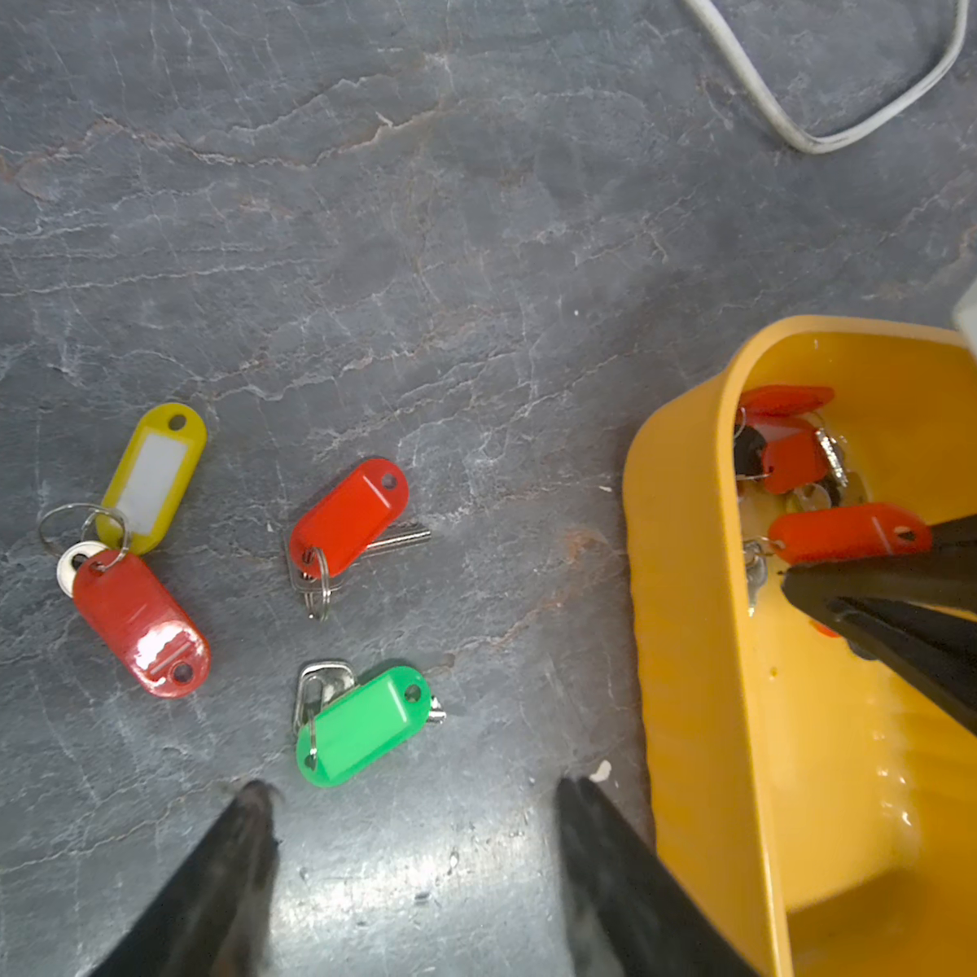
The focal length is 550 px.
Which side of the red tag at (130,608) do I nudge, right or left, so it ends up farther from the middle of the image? right
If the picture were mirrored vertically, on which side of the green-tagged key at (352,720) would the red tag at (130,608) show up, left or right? left
